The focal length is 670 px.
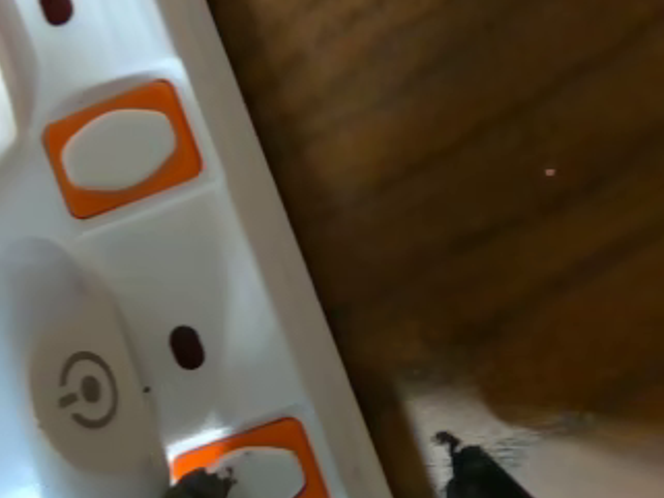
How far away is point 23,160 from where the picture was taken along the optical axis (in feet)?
0.333

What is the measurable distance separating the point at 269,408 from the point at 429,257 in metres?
0.035

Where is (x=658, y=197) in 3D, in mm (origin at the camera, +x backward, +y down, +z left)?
(-98, -7, -47)

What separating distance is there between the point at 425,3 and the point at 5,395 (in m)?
0.081

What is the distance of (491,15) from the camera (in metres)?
0.102

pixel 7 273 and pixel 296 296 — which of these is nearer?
pixel 7 273

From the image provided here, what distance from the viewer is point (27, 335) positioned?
76 millimetres

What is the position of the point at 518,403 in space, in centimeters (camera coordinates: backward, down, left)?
(-10.9, 2.5, -3.0)

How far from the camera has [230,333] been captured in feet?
0.328

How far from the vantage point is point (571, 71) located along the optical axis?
100 millimetres

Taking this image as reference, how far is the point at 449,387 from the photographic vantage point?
112 mm

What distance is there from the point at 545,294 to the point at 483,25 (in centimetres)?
4.2

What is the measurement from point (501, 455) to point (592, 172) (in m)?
0.048

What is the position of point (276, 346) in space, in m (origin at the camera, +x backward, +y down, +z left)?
(-0.100, 0.015, 0.008)

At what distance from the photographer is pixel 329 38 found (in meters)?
0.111

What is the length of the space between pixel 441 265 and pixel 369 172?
1.9cm

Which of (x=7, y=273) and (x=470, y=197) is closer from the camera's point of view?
(x=7, y=273)

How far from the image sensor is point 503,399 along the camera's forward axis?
0.109m

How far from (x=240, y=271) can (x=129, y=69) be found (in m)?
0.034

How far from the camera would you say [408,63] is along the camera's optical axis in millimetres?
107

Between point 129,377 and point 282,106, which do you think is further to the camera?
point 282,106
